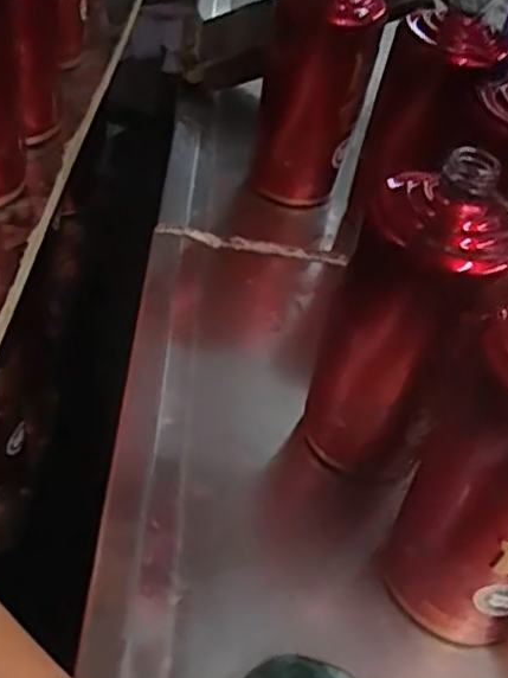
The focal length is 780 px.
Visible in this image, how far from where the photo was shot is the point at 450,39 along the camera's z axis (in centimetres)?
57.1

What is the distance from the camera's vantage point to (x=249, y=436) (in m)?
0.716

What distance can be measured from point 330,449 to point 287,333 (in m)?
0.213

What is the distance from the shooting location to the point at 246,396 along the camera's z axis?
0.704 metres

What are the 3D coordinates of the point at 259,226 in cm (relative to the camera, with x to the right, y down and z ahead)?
(0.5, -9.9, 69.4)

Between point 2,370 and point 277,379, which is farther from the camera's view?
point 277,379

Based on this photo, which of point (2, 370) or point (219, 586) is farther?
point (2, 370)

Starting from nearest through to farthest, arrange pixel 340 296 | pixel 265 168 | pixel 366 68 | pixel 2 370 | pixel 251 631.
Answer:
1. pixel 251 631
2. pixel 340 296
3. pixel 2 370
4. pixel 366 68
5. pixel 265 168

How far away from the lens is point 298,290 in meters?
0.657

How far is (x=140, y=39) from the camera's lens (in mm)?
1828

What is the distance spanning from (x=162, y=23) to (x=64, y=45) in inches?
51.96

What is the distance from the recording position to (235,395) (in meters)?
0.703

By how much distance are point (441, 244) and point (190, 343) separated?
1.065 ft

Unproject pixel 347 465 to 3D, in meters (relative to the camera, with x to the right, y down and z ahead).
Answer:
(0.055, 0.074, 0.471)

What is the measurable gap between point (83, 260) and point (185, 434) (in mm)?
223

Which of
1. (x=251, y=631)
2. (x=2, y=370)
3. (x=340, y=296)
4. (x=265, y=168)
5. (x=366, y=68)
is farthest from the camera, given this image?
(x=265, y=168)

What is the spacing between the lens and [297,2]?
61.3 cm

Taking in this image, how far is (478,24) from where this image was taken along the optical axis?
0.563m

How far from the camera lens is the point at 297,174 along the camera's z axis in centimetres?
66.4

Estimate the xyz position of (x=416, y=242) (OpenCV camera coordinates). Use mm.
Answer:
(79, -48, 394)

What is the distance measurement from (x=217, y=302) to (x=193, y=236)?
6.6cm

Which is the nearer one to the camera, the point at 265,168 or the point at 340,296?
the point at 340,296

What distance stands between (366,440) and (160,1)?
162.7 cm
